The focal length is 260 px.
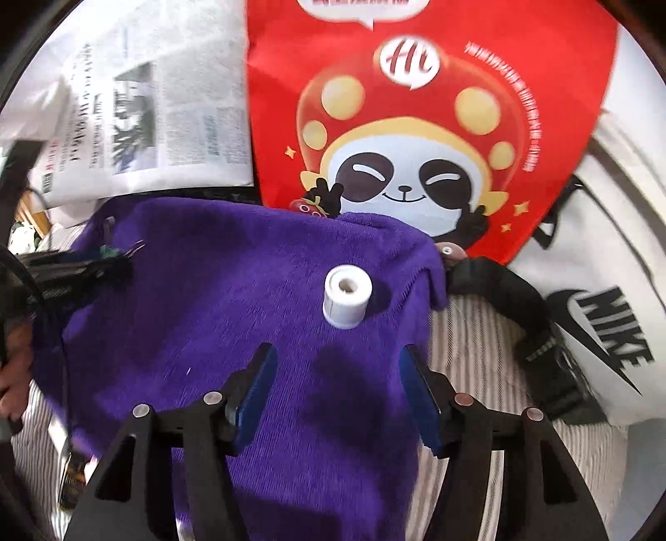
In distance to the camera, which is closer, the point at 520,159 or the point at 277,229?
the point at 520,159

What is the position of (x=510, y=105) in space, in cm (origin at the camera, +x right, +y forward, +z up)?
(9.9, 9.6, 10.2)

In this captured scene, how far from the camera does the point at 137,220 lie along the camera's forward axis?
195mm

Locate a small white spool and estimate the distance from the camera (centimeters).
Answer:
[346,296], 15.0 centimeters

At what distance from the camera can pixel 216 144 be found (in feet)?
0.54

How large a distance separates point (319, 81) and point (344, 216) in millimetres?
98

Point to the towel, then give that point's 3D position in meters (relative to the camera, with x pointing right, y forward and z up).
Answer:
(217,300), at (-0.090, 0.174, -0.013)

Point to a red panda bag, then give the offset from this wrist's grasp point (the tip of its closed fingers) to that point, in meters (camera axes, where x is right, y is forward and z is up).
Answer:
(416, 124), offset (0.045, -0.004, 0.129)

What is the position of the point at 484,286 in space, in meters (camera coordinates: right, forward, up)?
(0.120, 0.187, -0.003)

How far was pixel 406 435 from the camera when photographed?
0.352ft

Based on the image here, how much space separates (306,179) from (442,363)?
16.4 cm

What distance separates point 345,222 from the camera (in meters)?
0.18

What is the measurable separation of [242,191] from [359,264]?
117 millimetres

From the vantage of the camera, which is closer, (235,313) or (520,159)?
(520,159)

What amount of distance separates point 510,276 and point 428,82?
16.2 centimetres

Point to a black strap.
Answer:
[520, 316]

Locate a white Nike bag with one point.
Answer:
[615, 291]

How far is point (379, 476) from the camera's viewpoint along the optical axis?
0.11 meters

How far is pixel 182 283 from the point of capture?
180mm

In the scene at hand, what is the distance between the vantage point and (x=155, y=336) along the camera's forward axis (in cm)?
15.2

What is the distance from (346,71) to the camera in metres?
0.11

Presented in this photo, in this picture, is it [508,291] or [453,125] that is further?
[508,291]
